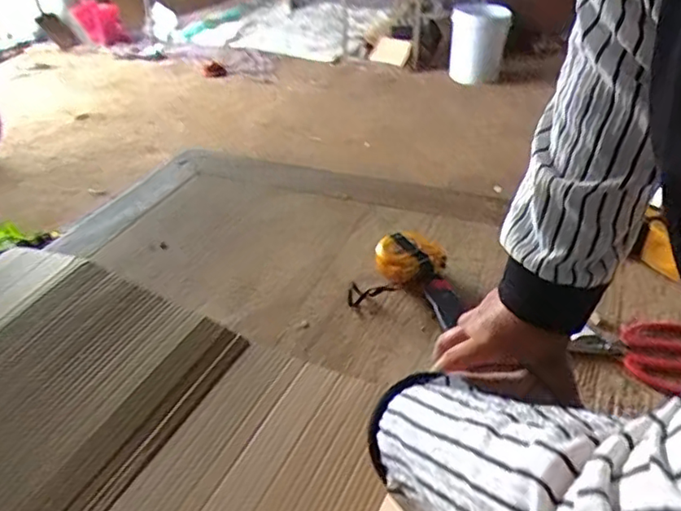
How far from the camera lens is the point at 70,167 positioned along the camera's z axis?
7.591ft

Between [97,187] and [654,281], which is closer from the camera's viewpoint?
[654,281]

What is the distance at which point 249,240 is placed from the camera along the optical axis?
0.909 metres

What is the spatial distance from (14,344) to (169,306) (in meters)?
0.174

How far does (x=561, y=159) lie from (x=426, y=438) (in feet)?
0.757

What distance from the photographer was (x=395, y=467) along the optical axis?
0.394m

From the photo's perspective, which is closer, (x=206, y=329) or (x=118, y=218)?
(x=206, y=329)

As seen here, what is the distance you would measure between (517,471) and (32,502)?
459mm

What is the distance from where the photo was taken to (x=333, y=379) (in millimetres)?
681

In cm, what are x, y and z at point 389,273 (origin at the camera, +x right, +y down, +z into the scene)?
(6.4, 2.4, 79.9)

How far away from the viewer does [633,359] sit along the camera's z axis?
0.677m

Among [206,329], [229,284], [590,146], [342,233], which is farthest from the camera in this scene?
[342,233]

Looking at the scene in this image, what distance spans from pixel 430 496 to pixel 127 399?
0.402 metres

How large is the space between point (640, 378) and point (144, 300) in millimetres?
580

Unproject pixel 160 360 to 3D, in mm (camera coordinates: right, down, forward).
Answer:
(-202, 118, 682)

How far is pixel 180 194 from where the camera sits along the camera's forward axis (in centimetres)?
101.5

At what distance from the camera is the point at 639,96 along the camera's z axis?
391 millimetres

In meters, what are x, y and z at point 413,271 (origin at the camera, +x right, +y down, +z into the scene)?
(0.097, 0.021, 0.803)

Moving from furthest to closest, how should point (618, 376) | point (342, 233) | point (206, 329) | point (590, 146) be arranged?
1. point (342, 233)
2. point (206, 329)
3. point (618, 376)
4. point (590, 146)

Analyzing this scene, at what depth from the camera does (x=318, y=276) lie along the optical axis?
835 mm

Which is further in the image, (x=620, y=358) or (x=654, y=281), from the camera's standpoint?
(x=654, y=281)

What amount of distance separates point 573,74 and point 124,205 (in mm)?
768

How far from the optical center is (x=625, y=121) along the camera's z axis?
406 millimetres
